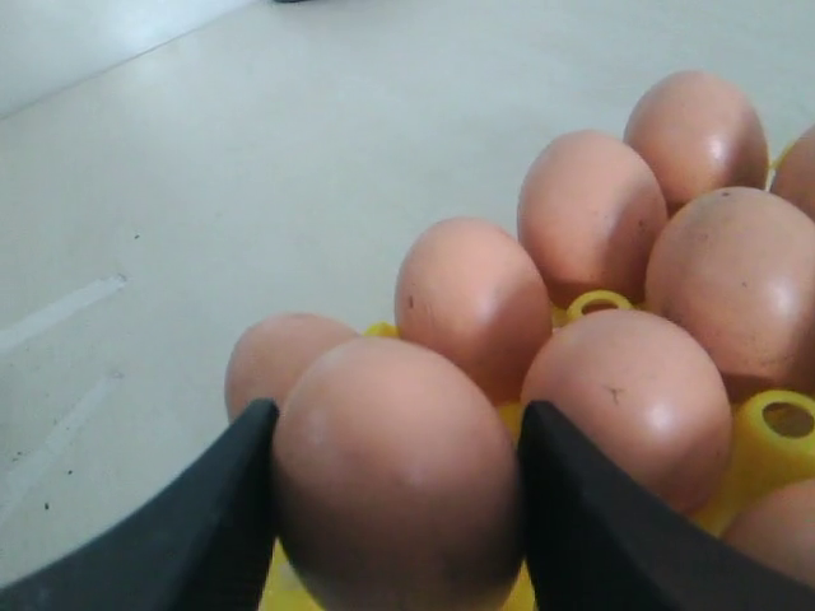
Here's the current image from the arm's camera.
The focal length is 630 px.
In this image, how far are the gripper's fingertips from the brown egg in cm? Roughly is fine.
=> ~3 cm
